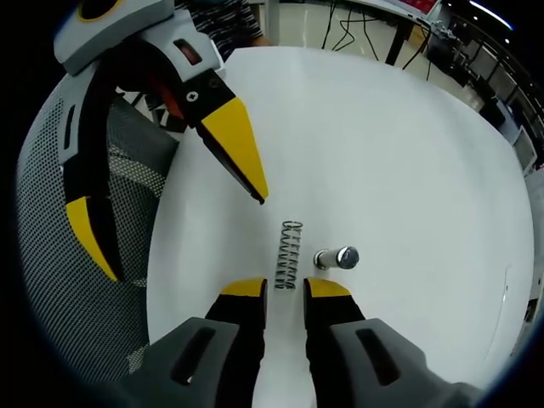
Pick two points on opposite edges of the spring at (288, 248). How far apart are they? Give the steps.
True size ~ 5.5 cm
Opposite edges: (284, 289), (292, 221)
Size in the image = sqrt((292 - 284)**2 + (289 - 221)**2) = 68 px
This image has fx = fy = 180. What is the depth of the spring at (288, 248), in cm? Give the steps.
Depth = focal length * true size / size in the image = 180 * 5.5 / 68 = 14.6 cm
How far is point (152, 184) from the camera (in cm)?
16.3
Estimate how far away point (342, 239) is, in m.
0.140
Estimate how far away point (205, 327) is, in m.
0.056
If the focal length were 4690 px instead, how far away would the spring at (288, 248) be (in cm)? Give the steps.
Depth = focal length * true size / size in the image = 4690 * 5.5 / 68 = 379.3 cm
